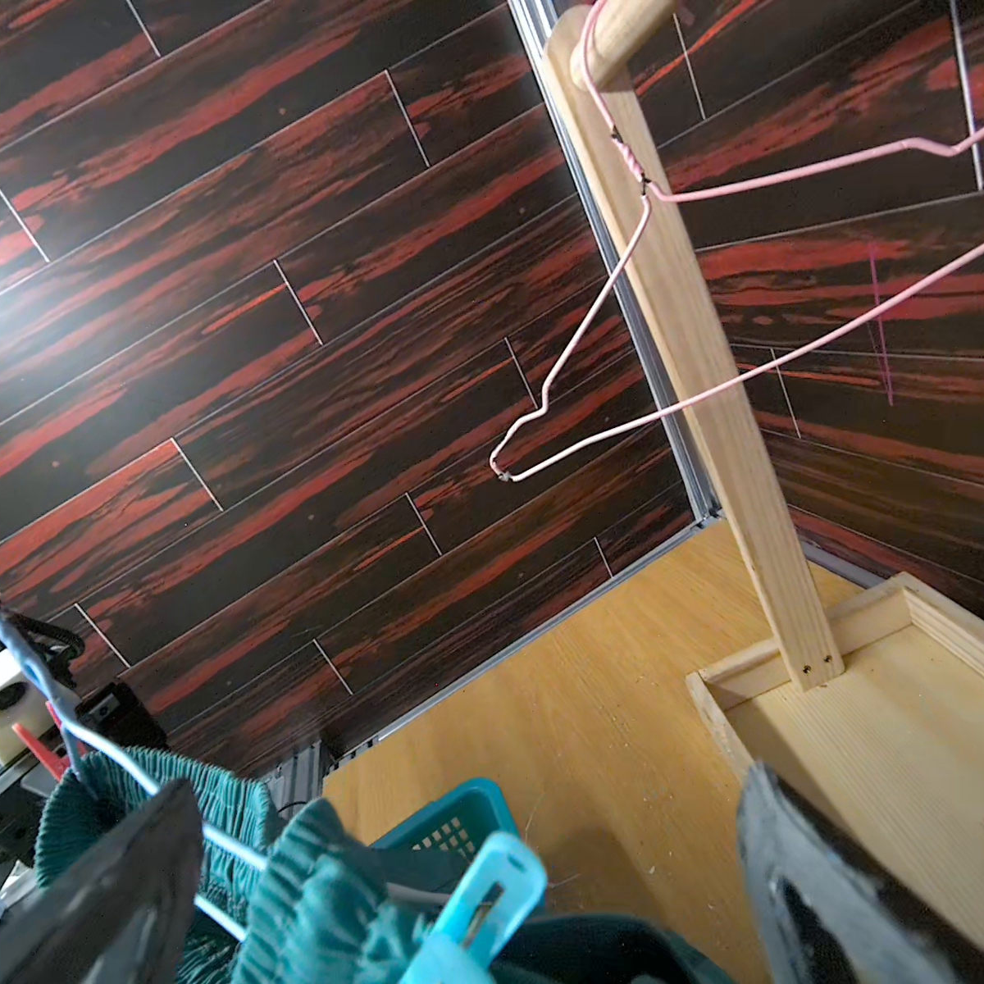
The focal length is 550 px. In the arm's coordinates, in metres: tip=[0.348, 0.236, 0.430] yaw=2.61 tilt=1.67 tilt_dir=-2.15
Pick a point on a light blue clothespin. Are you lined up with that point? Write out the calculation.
Light blue clothespin: pixel (482, 902)
Spot straight below the gripper: below the picture
Gap right in the picture ≈ -0.013 m
Gap up in the picture ≈ 0.010 m
Picture right, in the arm's axes = (cos(yaw), sin(yaw)) = (cos(2.61), sin(2.61)) = (-0.862, 0.507)
Picture up, in the arm's axes = (-sin(yaw), cos(yaw)) = (-0.507, -0.862)
Move = gap right × picture right + gap up × picture up = -0.013 × (-0.862, 0.507) + 0.010 × (-0.507, -0.862) = (0.006, -0.015) m
Goal = tip + move = (0.348, 0.236) + (0.006, -0.015) = (0.354, 0.221) m
Distance to move = √(0.006² + (-0.015)²) = 0.016 m
Lined up (within 0.02 m)? 0.016 < 0.02, so yes
